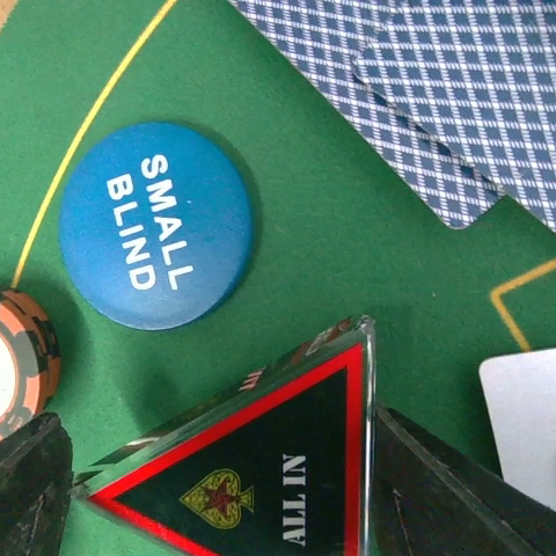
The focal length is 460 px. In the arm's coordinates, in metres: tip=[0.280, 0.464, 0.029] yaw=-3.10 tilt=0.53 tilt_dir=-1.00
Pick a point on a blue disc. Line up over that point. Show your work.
Blue disc: pixel (156, 219)
Spot straight below the gripper: (218, 435)
Error right in the picture ≈ -0.016 m
Error up in the picture ≈ 0.048 m
Picture right, in the arm's axes = (cos(yaw), sin(yaw)) = (cos(-3.10), sin(-3.10)) = (-0.999, -0.042)
Picture up, in the arm's axes = (-sin(yaw), cos(yaw)) = (0.042, -0.999)
Move = error right × picture right + error up × picture up = -0.016 × (-0.999, -0.042) + 0.048 × (0.042, -0.999) = (0.018, -0.047) m
Target = tip + move = (0.280, 0.464) + (0.018, -0.047) = (0.298, 0.417) m
Distance to move = √(0.018² + (-0.047)²) = 0.050 m
Lined up before the move (within 0.02 m)? 0.050 ≥ 0.02, so no
